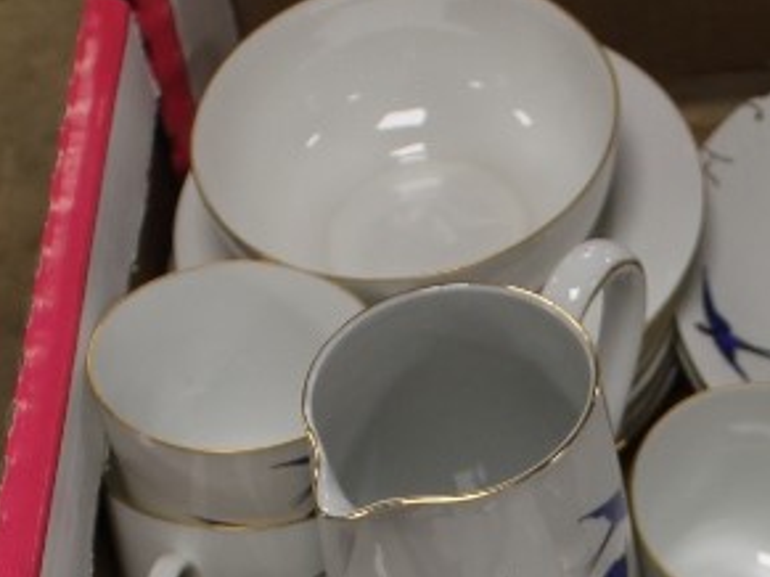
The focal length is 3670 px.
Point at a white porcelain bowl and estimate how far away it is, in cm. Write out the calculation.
Location: (408, 133)
Endpoints: (191, 149), (615, 117)
Size in the image = √((615 − 191)² + (149 − 117)²) = 425 px
Real size ≈ 14.1 cm
Distance from the camera = focal length × real size ÷ size in the image = 3670 × 14.1 ÷ 425 = 121.8 cm
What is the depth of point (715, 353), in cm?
118.1
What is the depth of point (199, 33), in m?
1.242
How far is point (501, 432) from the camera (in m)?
1.106
